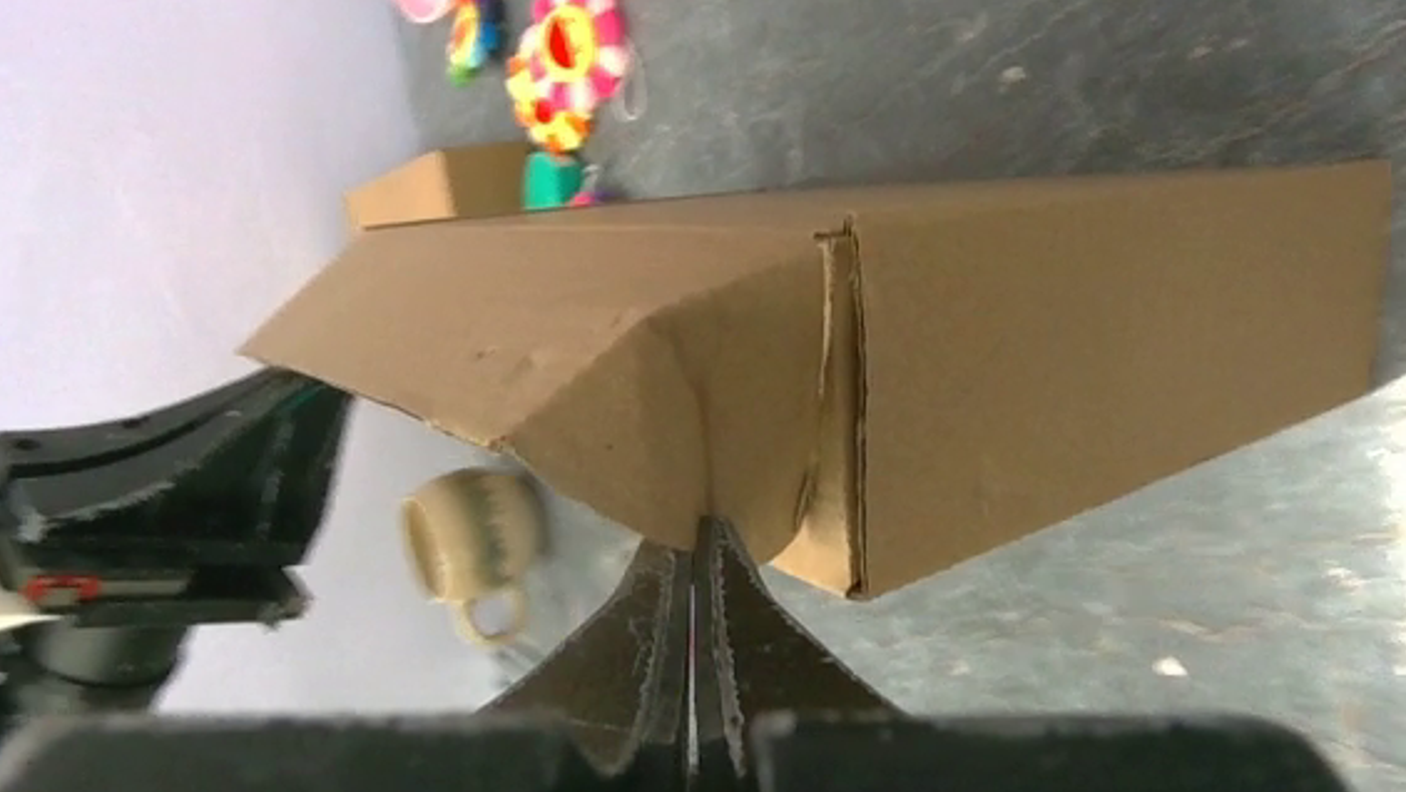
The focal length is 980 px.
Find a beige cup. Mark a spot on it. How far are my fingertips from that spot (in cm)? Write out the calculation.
Where the fingertips would meet: pixel (697, 534), depth ≈ 14.9 cm
Beige cup: pixel (471, 541), depth ≈ 71.7 cm
Ahead = object depth - fingertip depth = 71.7 - 14.9 = 56.8 cm
Right of the fingertips ≈ -17.4 cm
Down from the fingertips ≈ 8.5 cm
Total distance = sqrt(ahead^2 + right^2 + down^2) = sqrt(56.8^2 + (-17.4)^2 + 8.5^2) = 60.0 cm
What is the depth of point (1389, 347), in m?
0.247
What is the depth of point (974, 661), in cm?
39.7
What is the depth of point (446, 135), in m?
0.752
